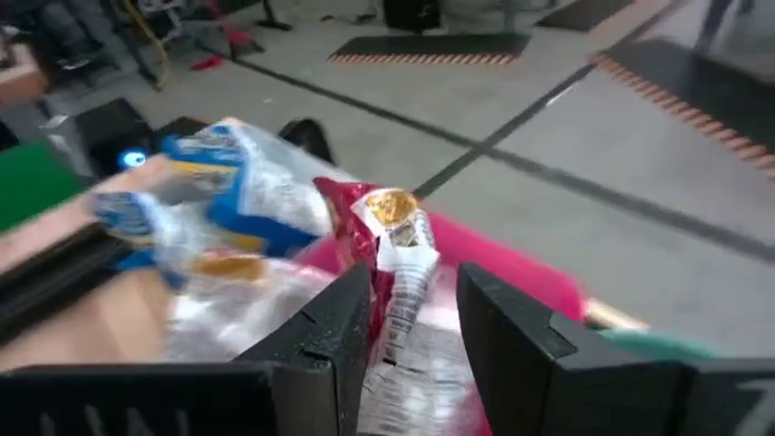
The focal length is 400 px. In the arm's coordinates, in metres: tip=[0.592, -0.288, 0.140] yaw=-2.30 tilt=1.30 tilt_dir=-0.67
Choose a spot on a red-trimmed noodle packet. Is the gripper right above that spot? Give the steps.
Red-trimmed noodle packet: pixel (394, 259)
Spot straight below the gripper: (448, 405)
Error right in the image ≈ -0.009 m
Error up in the image ≈ 0.013 m
Image right, in the arm's axes = (cos(yaw), sin(yaw)) = (cos(-2.30), sin(-2.30)) = (-0.666, -0.746)
Image up, in the arm's axes = (-sin(yaw), cos(yaw)) = (0.746, -0.666)
Move = error right × image right + error up × image up = -0.009 × (-0.666, -0.746) + 0.013 × (0.746, -0.666) = (0.016, -0.002) m
Target = tip + move = (0.592, -0.288) + (0.016, -0.002) = (0.608, -0.290) m
Length of the move = √(0.016² + (-0.002)²) = 0.016 m
Lined up (within 0.02 m)? 0.016 < 0.02, so yes
